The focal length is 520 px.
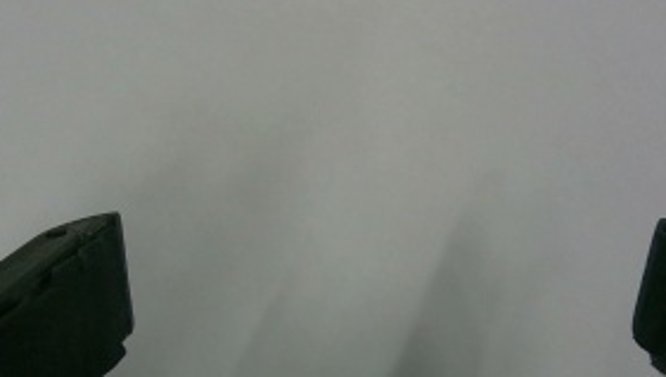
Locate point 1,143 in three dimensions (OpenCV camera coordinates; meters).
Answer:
(-0.098, -0.013, 0.152)

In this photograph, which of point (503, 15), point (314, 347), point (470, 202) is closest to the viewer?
point (314, 347)

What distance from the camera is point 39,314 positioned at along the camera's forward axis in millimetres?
65

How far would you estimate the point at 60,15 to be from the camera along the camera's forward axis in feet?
0.57

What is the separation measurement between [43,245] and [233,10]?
0.429 ft

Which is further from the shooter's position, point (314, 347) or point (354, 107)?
point (354, 107)

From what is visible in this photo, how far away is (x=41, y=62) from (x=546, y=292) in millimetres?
173

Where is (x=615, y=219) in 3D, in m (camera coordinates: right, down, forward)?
(0.092, 0.010, 0.167)

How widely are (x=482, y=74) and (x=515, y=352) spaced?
0.10 m

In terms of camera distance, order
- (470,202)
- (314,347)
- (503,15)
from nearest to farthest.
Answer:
(314,347)
(470,202)
(503,15)

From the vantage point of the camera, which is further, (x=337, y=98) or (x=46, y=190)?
(x=337, y=98)

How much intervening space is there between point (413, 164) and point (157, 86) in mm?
86

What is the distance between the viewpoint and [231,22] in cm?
18.3

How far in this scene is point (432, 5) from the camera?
198 millimetres

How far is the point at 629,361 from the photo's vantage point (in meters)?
0.15

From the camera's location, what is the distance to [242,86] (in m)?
0.17

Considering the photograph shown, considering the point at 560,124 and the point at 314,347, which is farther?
the point at 560,124

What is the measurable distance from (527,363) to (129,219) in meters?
0.12

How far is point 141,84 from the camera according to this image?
167 millimetres

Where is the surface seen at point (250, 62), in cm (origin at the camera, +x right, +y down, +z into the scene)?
(-2.8, -4.2, 17.6)

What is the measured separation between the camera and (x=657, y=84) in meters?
0.20

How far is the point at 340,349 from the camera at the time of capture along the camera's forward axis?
0.456 feet

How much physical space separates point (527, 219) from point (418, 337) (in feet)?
0.18
